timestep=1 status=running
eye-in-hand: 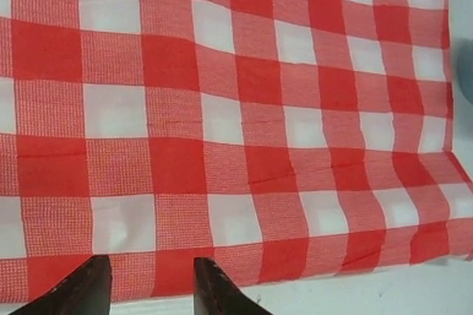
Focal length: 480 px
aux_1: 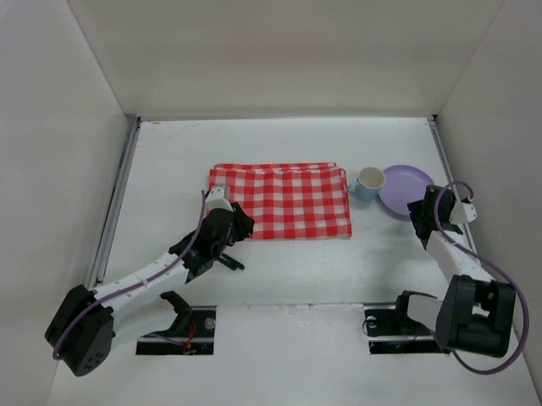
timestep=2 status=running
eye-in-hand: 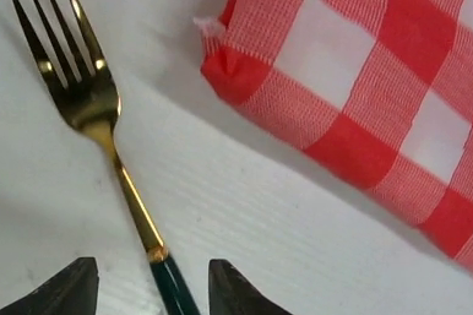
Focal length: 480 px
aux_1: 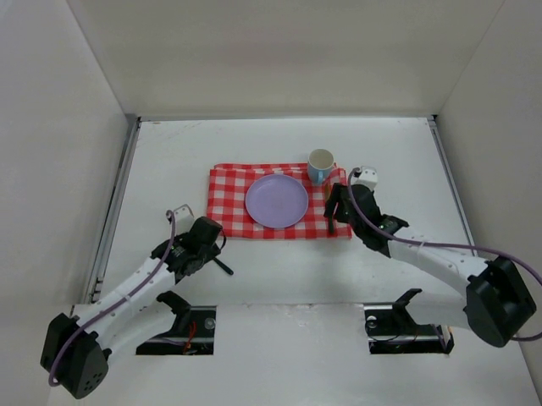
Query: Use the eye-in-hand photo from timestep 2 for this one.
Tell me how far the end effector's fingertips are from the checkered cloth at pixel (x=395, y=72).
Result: roughly 4.3 inches
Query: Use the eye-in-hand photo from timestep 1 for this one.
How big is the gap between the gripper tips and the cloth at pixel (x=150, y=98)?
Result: I'd put it at 4.8 inches.
